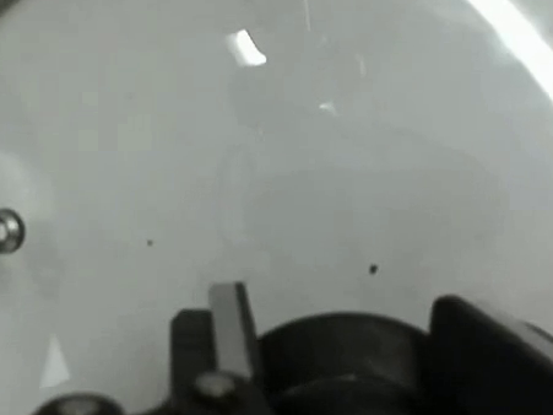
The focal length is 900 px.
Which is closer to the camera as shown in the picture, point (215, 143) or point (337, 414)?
point (337, 414)

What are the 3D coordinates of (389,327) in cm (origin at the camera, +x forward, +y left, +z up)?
(16.5, -2.0, -2.2)

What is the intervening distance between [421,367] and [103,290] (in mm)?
75

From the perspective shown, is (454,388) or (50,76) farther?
(50,76)

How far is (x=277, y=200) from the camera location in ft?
0.639

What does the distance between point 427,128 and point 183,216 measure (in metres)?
0.054

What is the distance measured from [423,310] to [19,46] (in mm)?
104

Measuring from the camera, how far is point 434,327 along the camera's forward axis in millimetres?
174

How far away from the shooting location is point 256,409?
0.122 metres

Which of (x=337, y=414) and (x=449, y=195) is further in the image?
(x=449, y=195)

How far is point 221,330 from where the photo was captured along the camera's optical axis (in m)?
0.147

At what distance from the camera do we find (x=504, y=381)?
0.144m

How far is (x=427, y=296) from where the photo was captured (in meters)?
0.197

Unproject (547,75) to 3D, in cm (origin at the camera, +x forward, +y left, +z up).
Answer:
(18.9, -5.4, 2.6)

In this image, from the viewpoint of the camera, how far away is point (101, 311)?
0.655 feet

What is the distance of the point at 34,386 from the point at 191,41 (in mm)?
86

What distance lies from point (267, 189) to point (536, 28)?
62mm

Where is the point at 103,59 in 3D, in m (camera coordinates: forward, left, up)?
(0.192, 0.037, 0.032)

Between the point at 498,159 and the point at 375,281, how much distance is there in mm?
36

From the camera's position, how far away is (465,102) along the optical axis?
0.190 metres

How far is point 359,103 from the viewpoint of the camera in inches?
7.50
